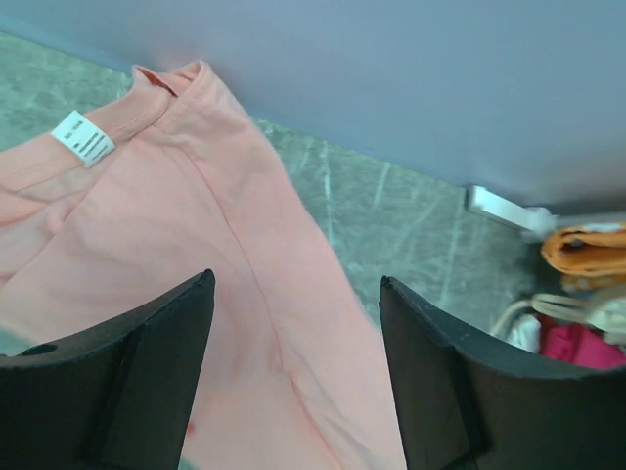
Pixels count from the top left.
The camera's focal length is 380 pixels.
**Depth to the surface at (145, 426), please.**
9.0 cm

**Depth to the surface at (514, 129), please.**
35.7 cm

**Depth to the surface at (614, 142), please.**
36.8 cm

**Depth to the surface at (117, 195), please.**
28.3 cm

